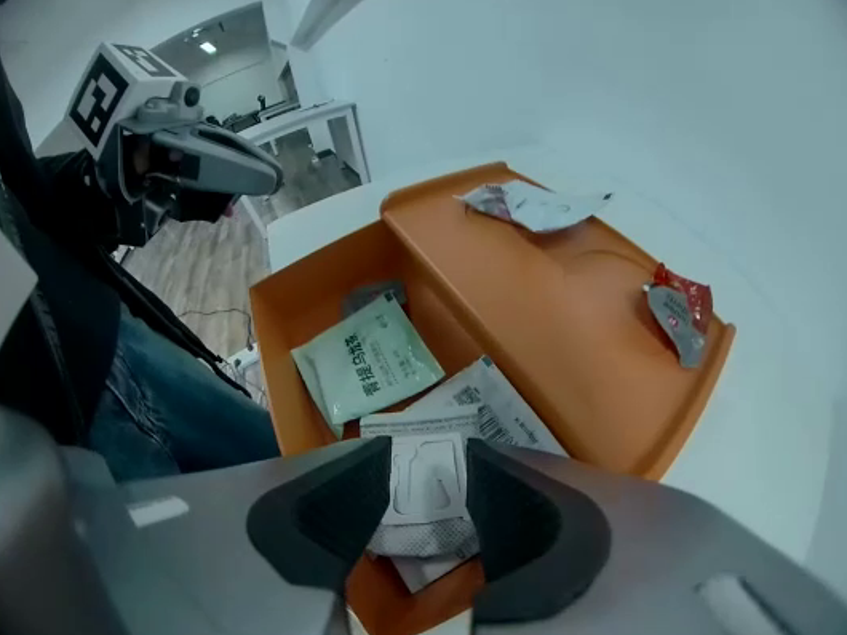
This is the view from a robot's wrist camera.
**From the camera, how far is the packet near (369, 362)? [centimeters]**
Around 17.4 centimeters.

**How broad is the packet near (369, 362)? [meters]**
Around 0.092 meters.

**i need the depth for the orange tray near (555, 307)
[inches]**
Around 4.9 inches.

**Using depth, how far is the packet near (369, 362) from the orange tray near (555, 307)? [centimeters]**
Around 13.1 centimeters.

